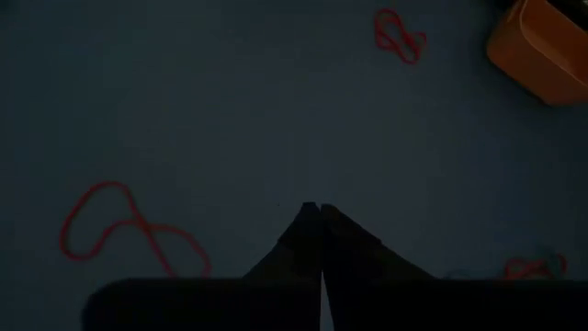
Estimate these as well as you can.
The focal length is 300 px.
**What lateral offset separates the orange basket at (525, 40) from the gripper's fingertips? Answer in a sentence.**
Measured sideways from the fingers, the position of the orange basket is 25.1cm to the right.

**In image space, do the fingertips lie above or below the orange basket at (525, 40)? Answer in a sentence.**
In the photo, the fingertips are below the orange basket at (525, 40).

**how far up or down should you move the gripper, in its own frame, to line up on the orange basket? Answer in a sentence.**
The vertical component of the orange basket's offset from the gripper axis, in the wrist image, is 7.7cm up.

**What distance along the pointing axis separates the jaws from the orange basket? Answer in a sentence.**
Looking down the gripper's axis, the fingertips are behind the orange basket by 27.0cm.

